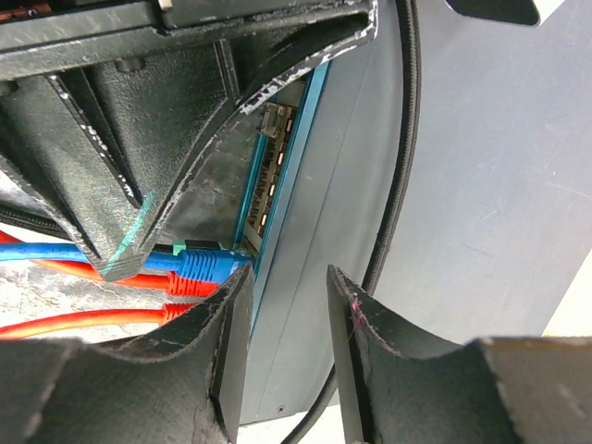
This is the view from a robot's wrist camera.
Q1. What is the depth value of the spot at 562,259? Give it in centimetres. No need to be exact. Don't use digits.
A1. Twenty-eight centimetres.

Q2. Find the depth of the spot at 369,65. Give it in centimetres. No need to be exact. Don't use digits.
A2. Fourteen centimetres.

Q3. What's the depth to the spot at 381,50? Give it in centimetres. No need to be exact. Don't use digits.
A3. Fourteen centimetres.

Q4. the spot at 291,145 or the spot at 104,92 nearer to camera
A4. The spot at 104,92.

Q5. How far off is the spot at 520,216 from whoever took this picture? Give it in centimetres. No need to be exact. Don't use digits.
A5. Twenty-three centimetres.

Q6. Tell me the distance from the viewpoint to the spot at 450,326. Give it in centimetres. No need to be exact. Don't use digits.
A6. Twenty-four centimetres.

